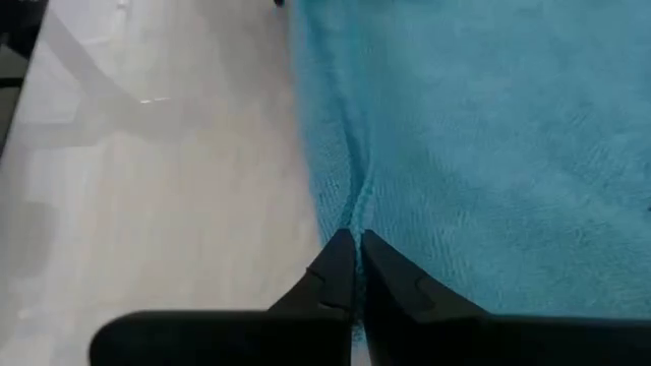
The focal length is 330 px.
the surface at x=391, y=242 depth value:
12.6 cm
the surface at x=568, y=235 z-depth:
12.0 cm
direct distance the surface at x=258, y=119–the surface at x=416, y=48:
8.5 cm
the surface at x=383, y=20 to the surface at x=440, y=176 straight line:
9.0 cm
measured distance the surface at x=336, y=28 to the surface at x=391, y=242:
11.3 cm
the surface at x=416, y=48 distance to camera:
16.0 cm
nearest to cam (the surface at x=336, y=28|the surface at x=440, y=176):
the surface at x=440, y=176
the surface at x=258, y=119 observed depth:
16.5 cm
